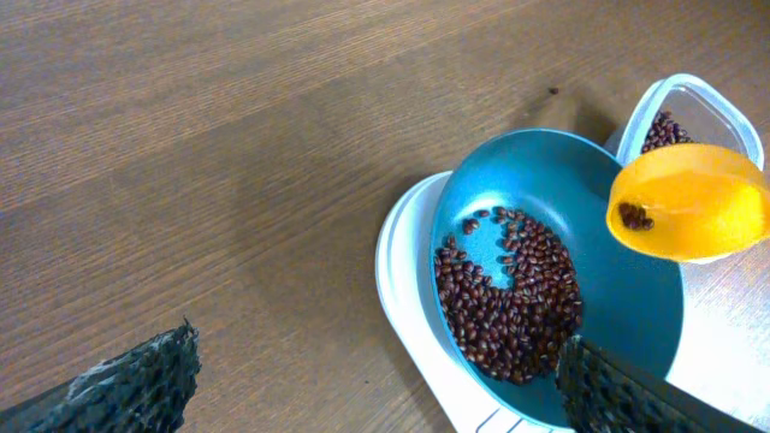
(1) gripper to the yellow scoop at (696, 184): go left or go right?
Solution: Right.
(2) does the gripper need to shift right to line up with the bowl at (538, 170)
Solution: Yes.
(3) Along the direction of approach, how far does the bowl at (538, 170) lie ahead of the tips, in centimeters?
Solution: 18.7 cm.
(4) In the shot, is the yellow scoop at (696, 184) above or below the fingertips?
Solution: Above.
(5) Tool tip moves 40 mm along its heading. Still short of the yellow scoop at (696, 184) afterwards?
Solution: Yes.
